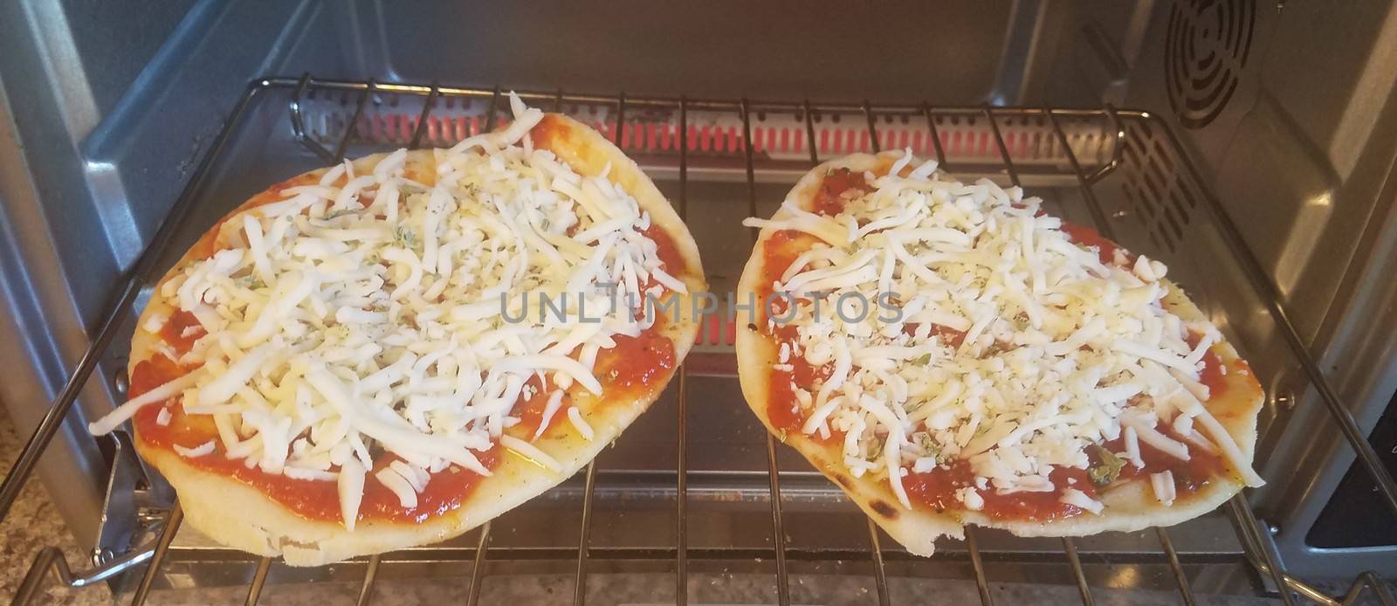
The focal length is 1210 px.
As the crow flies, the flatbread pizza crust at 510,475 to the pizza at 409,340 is 2.0 inches.
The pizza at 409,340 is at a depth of 13.8 inches.
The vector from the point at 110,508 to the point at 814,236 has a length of 9.4 inches.
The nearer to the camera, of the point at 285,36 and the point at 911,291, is the point at 911,291.
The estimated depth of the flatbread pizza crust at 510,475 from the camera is 13.4 inches.
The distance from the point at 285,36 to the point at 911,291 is 10.3 inches.
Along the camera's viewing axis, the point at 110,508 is 14.8 inches out.
